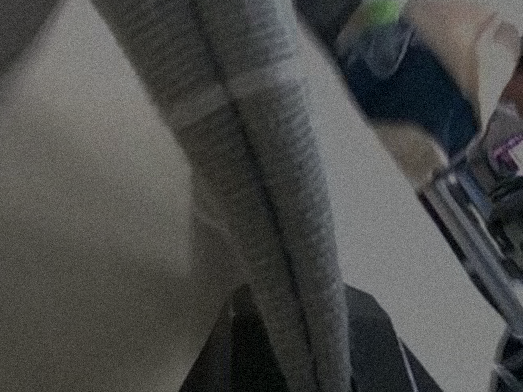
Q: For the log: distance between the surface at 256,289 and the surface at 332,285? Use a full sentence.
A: distance from the surface at 256,289 to the surface at 332,285 is roughly 0.7 cm
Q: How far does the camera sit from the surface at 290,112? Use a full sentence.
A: Relative to the camera, the surface at 290,112 sits at a depth of 5.9 cm.
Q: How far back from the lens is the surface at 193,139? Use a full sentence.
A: The camera depth at the surface at 193,139 is 5.8 cm.
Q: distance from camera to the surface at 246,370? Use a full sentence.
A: In camera coordinates, the surface at 246,370 has a depth of 6.3 cm.
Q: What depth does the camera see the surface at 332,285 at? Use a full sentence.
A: The z-distance from the camera to the surface at 332,285 is 6.0 cm.
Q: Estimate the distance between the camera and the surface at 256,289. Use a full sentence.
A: The depth of the surface at 256,289 is 6.0 cm.
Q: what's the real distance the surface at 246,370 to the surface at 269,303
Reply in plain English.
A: Straight-line distance, the surface at 246,370 to the surface at 269,303: 0.8 cm.
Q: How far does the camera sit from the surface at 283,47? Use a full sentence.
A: Along the camera's viewing axis, the surface at 283,47 is 5.9 cm out.
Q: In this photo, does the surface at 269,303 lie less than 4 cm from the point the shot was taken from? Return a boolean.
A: False
